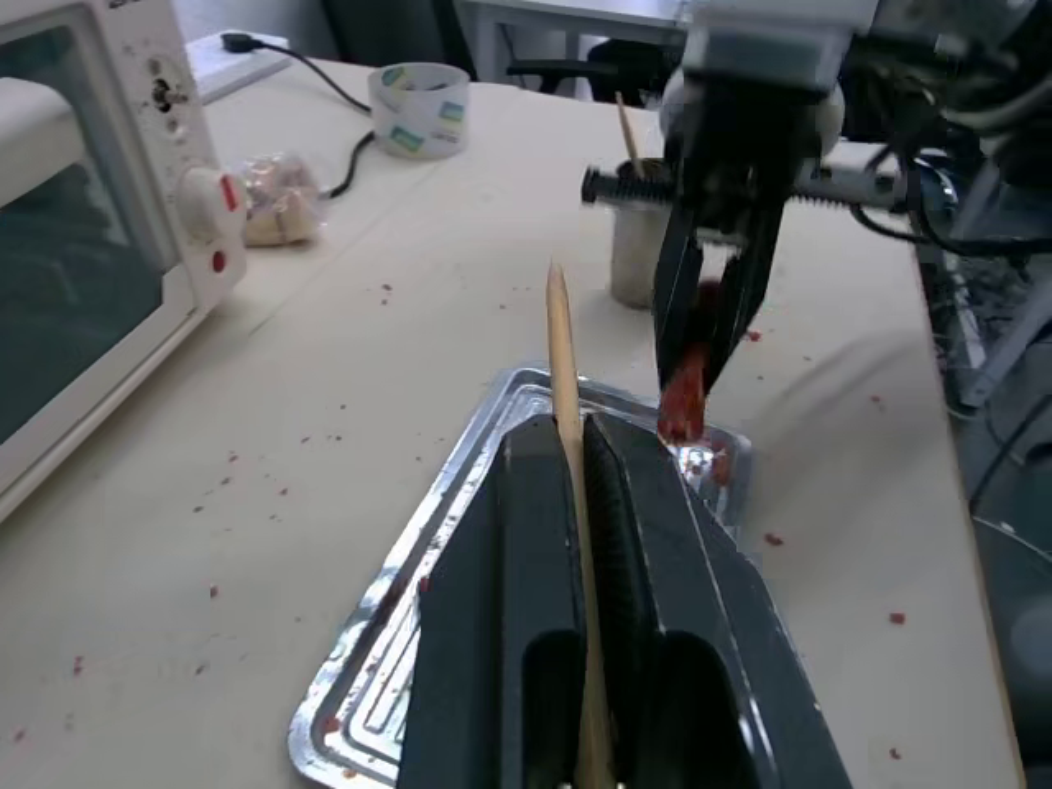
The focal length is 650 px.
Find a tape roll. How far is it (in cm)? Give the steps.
Location: (418, 99)
Endpoints: (373, 110), (466, 110)
Apparent size = 466 − 373 = 93 px
Physical size ≈ 8.6 cm
Depth = focal length × physical size ÷ apparent size = 650 × 8.6 ÷ 93 = 60.1 cm
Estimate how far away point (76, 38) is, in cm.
27.5
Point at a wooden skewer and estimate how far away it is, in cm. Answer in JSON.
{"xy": [594, 747], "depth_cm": 6.6}
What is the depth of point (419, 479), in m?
0.31
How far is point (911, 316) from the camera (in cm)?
45.1
